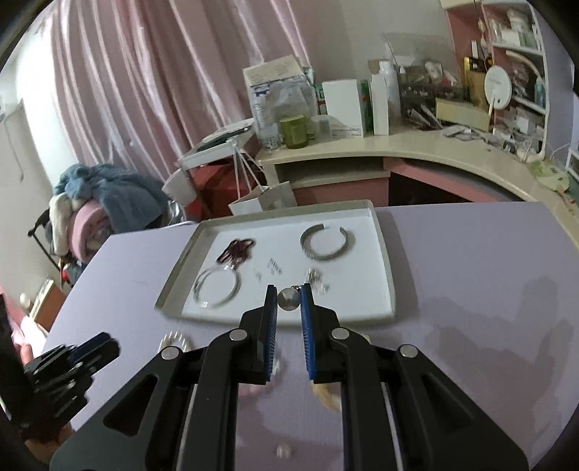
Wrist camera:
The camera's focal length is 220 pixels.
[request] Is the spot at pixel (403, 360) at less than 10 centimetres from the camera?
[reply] yes
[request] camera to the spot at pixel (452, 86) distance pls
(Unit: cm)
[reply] 56.6
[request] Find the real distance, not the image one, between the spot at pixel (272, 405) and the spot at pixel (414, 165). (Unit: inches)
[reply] 24.9
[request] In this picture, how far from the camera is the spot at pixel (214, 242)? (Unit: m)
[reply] 0.373
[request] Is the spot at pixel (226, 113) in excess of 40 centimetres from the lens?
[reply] yes
